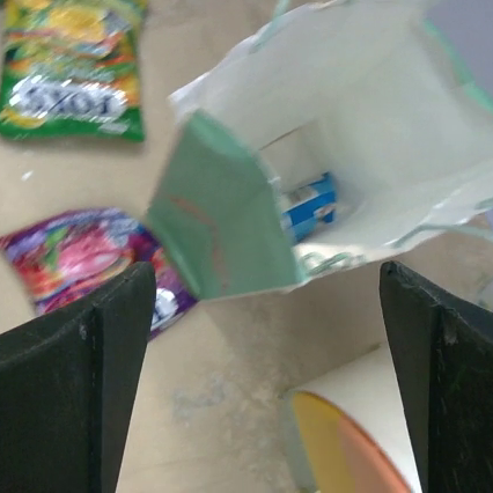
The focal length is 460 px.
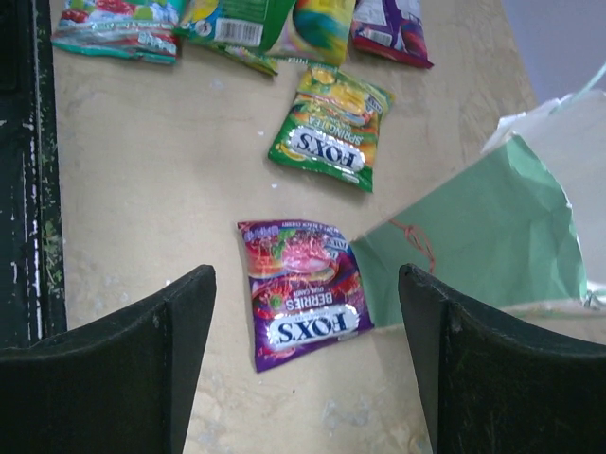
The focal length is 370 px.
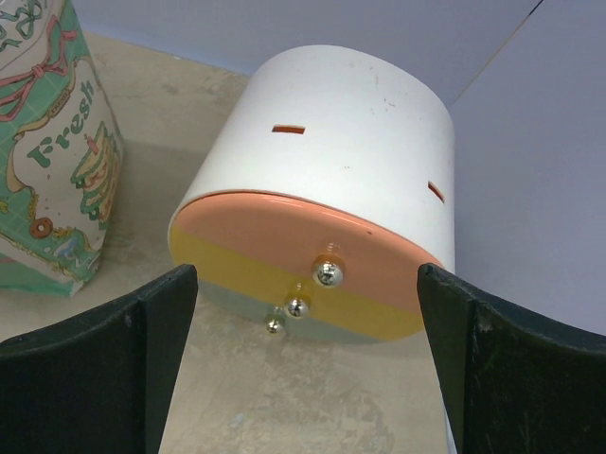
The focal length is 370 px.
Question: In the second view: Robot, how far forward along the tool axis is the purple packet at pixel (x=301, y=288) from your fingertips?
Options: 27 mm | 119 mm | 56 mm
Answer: 119 mm

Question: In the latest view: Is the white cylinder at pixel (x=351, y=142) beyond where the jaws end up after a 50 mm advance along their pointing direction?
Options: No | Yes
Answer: Yes

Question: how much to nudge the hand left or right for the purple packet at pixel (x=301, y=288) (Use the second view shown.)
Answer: 7 mm left

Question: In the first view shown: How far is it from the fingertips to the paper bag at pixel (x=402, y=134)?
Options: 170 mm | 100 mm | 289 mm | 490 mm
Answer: 289 mm

